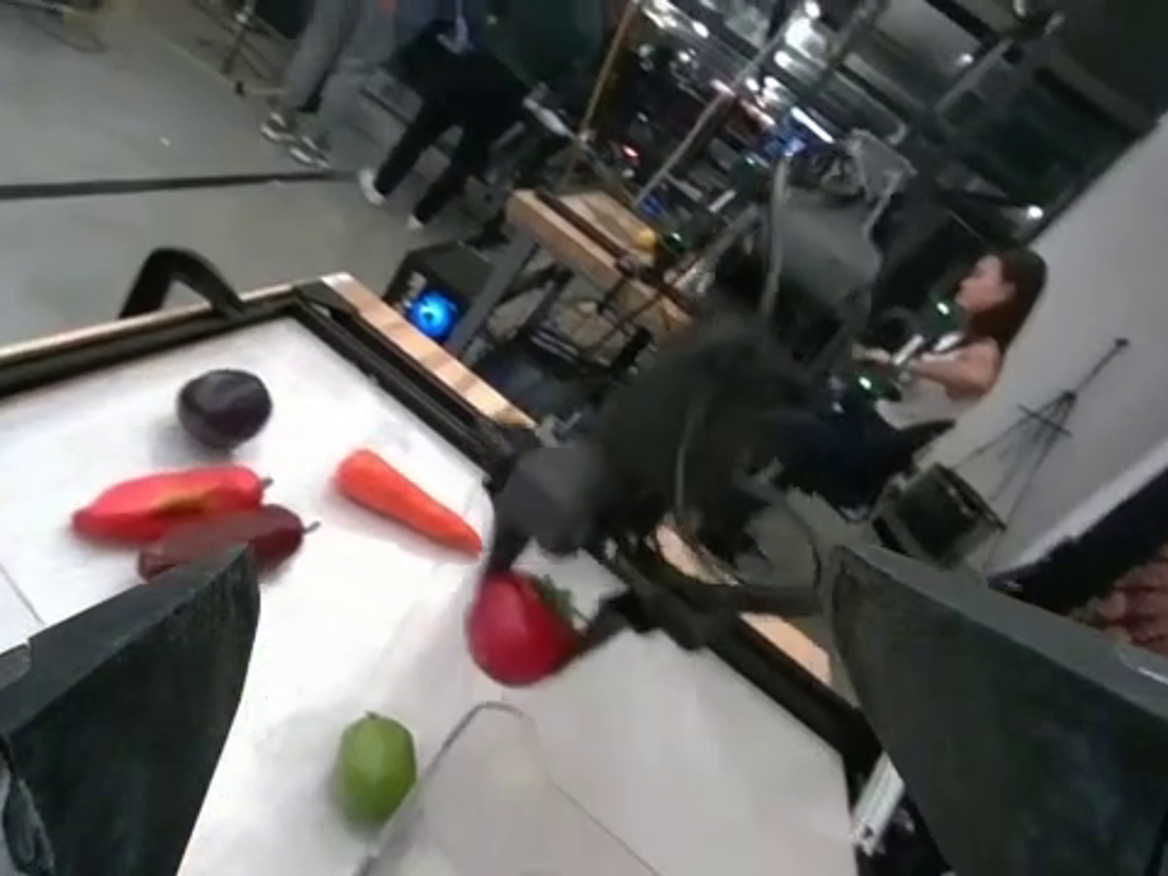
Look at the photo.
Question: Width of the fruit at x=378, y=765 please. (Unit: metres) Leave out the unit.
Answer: 0.044

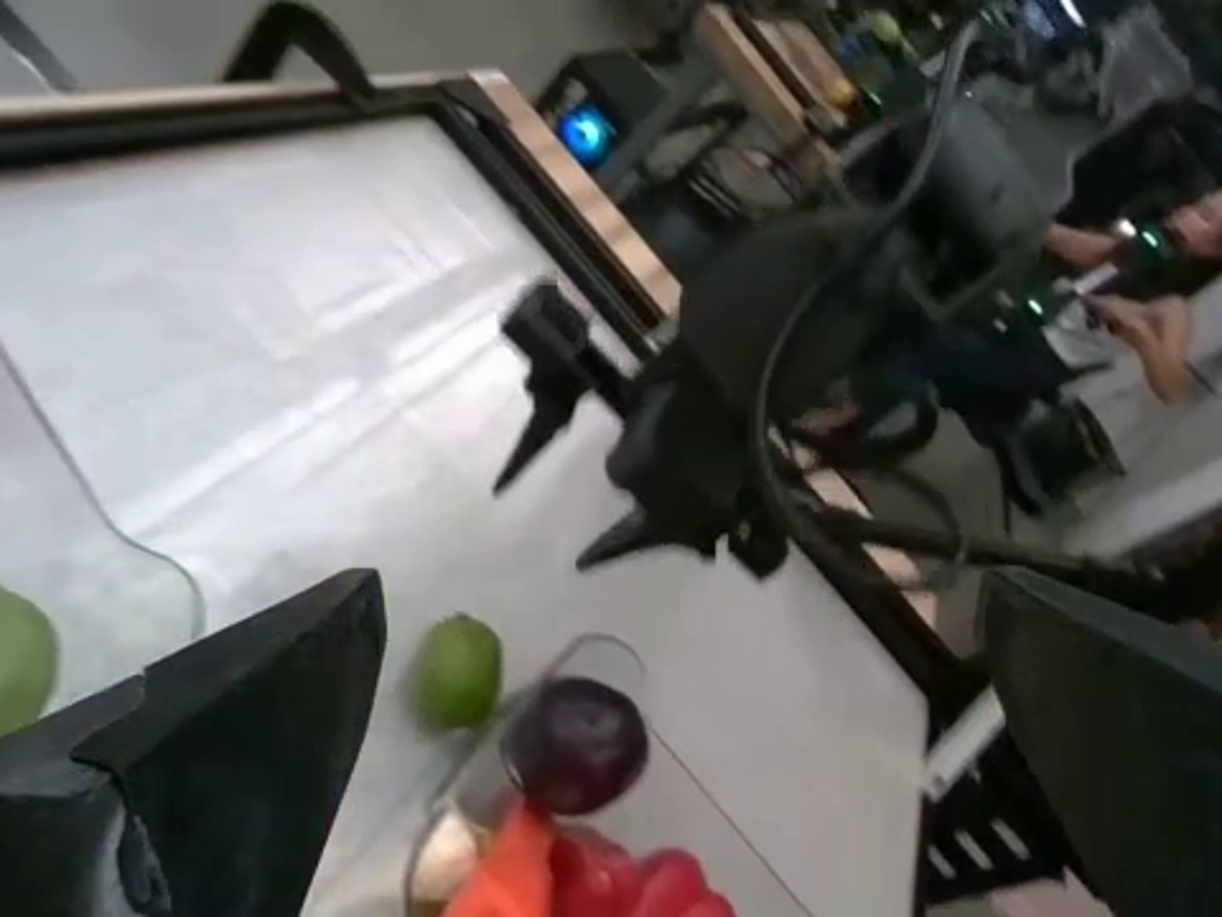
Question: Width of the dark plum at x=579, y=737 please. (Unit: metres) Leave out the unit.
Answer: 0.062

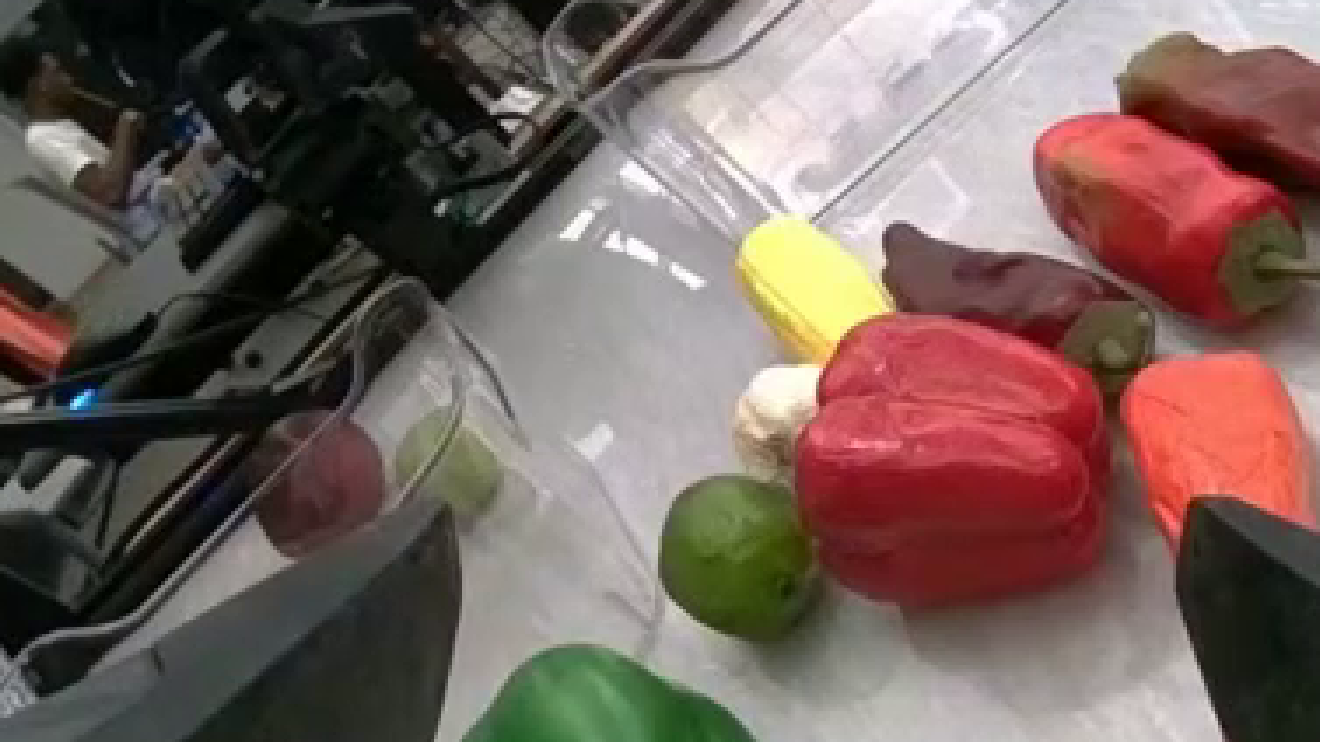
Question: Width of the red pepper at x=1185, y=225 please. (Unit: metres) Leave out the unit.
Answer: 0.038

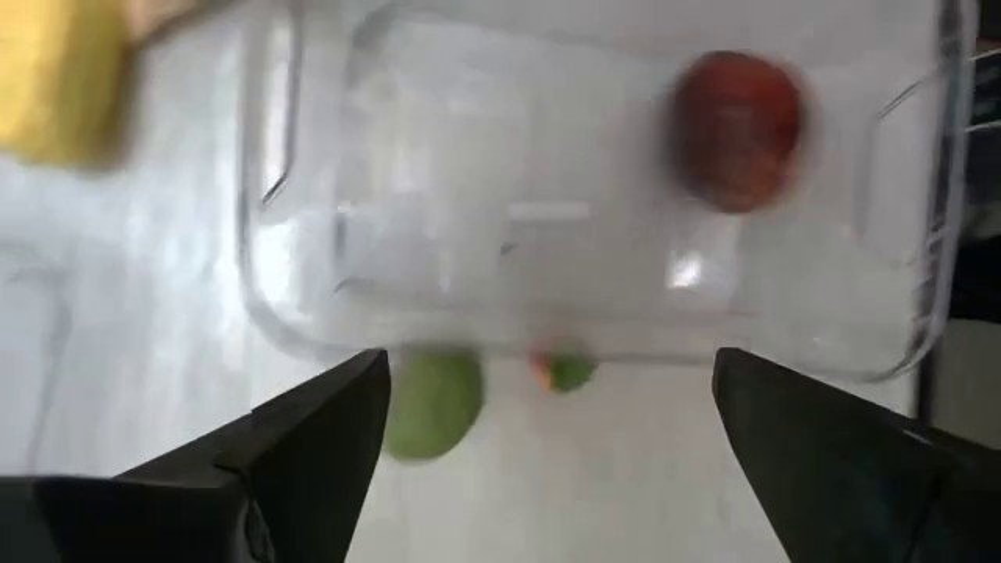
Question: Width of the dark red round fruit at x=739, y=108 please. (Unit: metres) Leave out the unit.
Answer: 0.063

